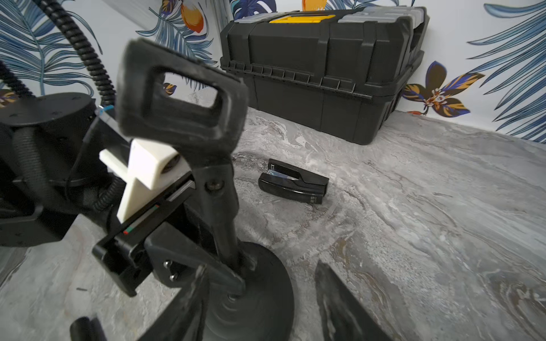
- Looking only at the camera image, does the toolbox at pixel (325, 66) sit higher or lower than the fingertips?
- Higher
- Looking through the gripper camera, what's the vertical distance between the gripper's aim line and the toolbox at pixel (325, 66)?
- Up by 8.5 cm
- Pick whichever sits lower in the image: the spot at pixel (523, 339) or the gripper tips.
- The spot at pixel (523, 339)
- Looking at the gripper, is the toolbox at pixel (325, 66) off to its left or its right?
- Right
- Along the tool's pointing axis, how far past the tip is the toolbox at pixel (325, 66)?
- 30.5 cm
